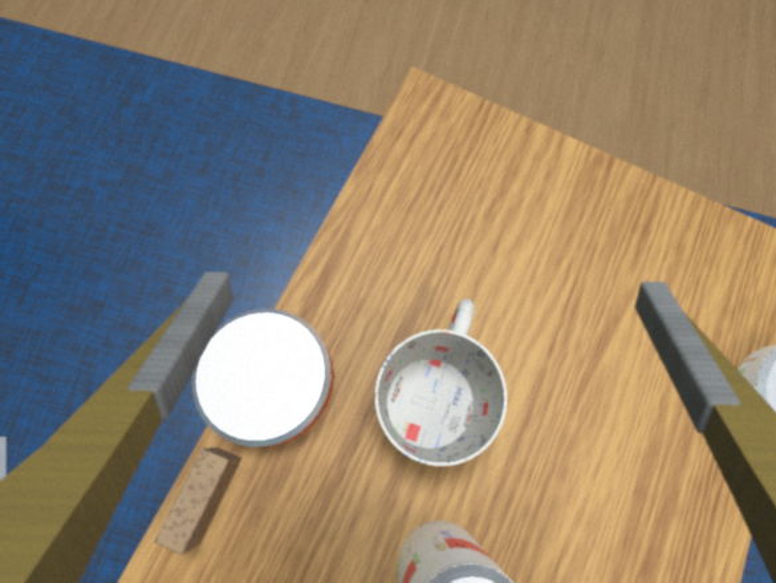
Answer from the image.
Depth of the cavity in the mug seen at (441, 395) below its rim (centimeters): 7.2
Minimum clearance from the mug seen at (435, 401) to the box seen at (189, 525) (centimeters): 9.2
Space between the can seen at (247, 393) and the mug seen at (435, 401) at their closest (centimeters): 3.2
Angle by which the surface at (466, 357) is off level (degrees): 84
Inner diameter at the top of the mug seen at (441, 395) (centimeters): 7.1
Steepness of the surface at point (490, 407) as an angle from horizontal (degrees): 85
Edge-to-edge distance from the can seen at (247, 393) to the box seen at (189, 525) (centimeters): 0.9
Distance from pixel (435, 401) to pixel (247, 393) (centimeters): 12.3
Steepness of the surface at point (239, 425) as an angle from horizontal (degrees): 0
